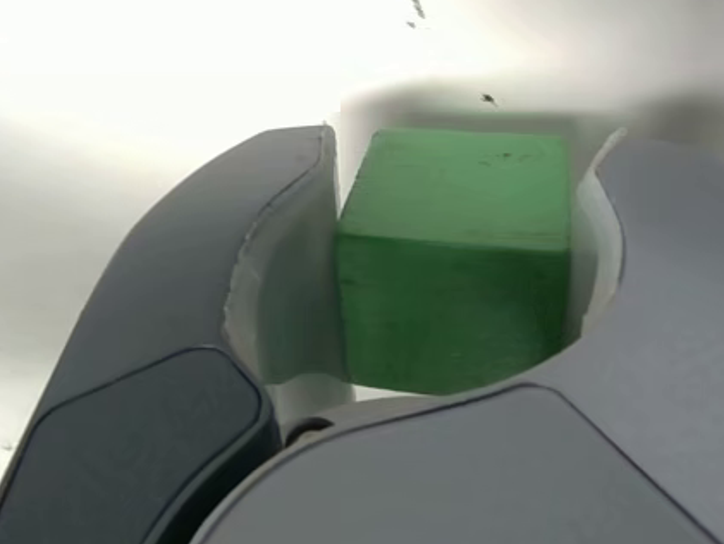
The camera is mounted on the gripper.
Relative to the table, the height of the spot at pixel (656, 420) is 110 mm.
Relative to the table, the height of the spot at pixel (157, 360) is 108 mm.
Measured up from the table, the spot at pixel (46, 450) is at 120 mm.
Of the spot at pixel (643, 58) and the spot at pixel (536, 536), the spot at pixel (536, 536) is higher.
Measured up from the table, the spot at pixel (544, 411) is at 111 mm.
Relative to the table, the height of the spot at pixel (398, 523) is 124 mm.
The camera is 153 mm above the table.
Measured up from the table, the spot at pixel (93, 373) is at 111 mm.
